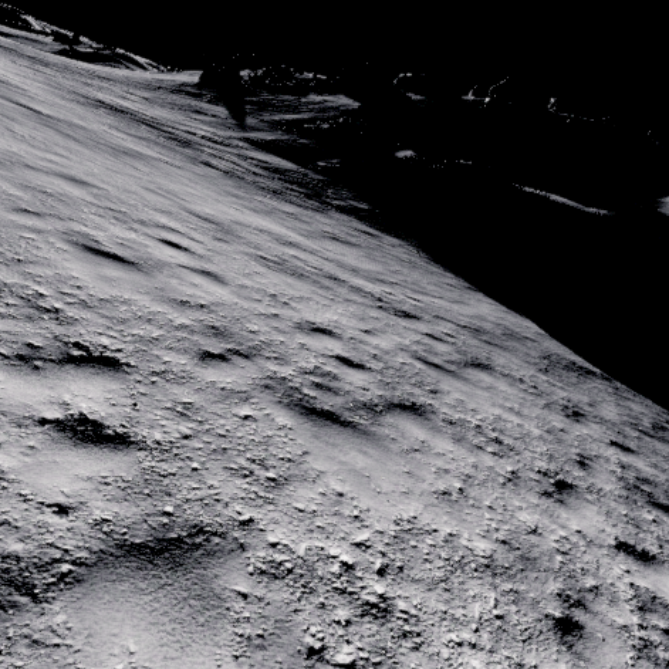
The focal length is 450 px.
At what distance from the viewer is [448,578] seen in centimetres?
347

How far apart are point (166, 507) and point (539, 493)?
179 inches

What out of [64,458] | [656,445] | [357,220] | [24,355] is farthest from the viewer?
[357,220]

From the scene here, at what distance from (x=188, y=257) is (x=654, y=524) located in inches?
321

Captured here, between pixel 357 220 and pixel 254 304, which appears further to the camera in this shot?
pixel 357 220

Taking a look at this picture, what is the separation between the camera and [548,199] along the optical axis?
25.3 m

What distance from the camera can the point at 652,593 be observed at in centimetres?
461

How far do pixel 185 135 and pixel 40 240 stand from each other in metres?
20.0

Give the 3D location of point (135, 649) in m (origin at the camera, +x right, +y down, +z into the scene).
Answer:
(-0.95, 1.51, 2.02)

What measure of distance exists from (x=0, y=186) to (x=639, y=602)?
9.98m

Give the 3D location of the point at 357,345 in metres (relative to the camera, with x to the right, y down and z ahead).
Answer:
(0.36, 0.21, 7.70)

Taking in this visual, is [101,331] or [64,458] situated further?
[101,331]

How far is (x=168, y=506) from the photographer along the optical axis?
2897 mm

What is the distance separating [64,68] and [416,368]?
122ft

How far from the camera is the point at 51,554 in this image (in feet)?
7.39

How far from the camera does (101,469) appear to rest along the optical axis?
2928 millimetres

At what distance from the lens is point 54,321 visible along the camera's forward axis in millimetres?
4332

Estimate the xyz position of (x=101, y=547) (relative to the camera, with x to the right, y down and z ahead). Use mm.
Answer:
(-1319, 1207, 2417)

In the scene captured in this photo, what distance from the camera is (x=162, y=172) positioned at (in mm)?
14499

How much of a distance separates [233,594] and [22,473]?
1.49 m

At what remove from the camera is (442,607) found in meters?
3.18

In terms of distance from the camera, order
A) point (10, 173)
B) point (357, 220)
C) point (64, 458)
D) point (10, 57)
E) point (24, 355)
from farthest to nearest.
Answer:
point (10, 57)
point (357, 220)
point (10, 173)
point (24, 355)
point (64, 458)

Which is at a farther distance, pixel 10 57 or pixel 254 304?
pixel 10 57
